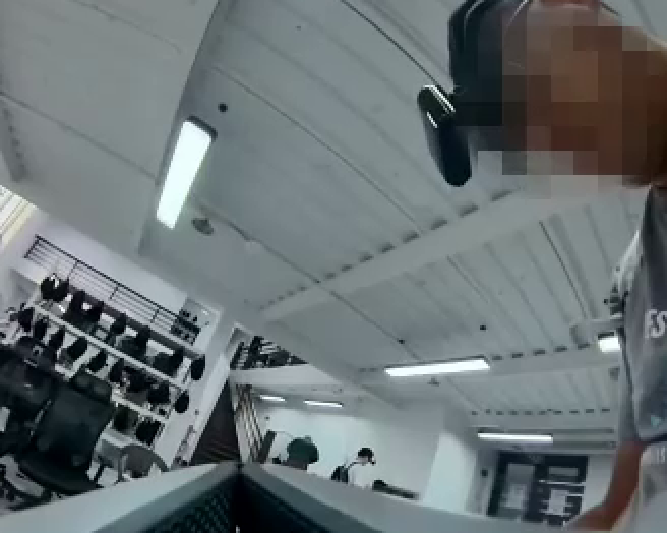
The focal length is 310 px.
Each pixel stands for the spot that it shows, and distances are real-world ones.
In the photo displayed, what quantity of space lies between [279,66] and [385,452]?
18.057 ft

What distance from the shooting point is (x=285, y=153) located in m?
2.089

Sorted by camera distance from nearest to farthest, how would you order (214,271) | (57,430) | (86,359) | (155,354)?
(57,430)
(86,359)
(155,354)
(214,271)

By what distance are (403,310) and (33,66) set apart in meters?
4.026

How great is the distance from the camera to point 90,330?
233.6 centimetres

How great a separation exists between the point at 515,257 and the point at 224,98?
90.03 inches

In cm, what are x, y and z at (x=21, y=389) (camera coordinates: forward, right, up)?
(115.8, -190.3, -73.2)

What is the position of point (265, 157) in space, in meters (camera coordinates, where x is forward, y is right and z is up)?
(2.148, -0.452, 0.787)

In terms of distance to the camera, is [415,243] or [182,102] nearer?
[182,102]

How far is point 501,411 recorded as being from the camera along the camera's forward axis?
15.648 ft

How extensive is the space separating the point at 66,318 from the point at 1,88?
7.836ft

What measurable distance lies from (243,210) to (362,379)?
3438 millimetres

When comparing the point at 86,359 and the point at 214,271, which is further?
the point at 214,271

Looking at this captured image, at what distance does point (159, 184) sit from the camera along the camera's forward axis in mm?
2415

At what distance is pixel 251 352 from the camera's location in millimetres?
6386

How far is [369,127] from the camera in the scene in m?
1.837

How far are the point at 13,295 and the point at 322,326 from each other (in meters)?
7.676

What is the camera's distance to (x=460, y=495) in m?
4.519

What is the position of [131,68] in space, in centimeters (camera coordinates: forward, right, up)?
(161.0, -121.4, 139.6)

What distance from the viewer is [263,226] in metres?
2.774

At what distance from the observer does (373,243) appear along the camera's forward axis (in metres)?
2.627

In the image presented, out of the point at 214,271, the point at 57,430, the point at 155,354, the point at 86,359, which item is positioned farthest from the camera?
the point at 214,271

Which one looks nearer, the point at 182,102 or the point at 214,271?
the point at 182,102
